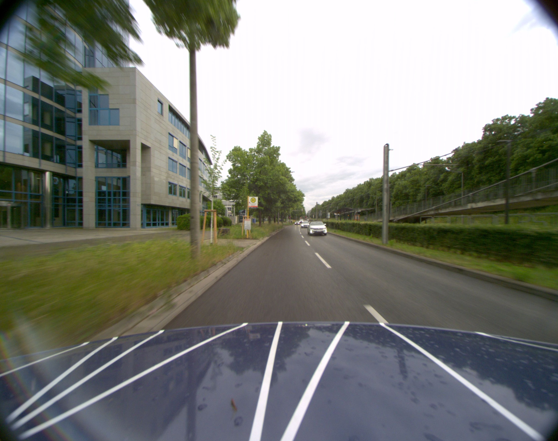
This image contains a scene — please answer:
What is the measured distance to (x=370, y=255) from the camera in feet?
30.1

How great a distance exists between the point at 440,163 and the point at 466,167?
8.53m

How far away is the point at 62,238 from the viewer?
47.6 feet

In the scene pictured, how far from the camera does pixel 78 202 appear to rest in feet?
85.2

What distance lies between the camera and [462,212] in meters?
15.7

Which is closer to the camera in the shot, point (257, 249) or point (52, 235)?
point (257, 249)

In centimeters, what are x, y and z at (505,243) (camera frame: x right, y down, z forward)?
(712, 71, 613)

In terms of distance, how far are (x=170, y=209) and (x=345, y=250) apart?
28.7m

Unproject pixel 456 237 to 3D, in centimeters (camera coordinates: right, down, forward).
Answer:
(724, 68, 797)

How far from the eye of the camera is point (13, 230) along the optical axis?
19624mm

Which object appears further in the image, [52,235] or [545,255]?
[52,235]

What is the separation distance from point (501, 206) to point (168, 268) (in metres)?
19.0

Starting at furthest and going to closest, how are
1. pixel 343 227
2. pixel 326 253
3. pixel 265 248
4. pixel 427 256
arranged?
pixel 343 227, pixel 265 248, pixel 326 253, pixel 427 256

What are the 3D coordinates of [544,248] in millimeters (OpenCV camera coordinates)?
(7103, 759, 5200)

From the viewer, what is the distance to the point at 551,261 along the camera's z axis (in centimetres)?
518

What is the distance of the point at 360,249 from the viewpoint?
11.5 m

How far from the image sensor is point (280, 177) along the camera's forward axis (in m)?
22.1

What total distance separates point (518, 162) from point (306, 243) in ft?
131

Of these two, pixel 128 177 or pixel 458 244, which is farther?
pixel 128 177

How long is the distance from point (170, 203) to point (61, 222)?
42.6 ft

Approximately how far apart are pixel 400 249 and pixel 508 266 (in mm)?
3959

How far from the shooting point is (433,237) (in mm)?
9281

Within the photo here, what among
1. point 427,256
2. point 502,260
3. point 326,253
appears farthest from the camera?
point 326,253
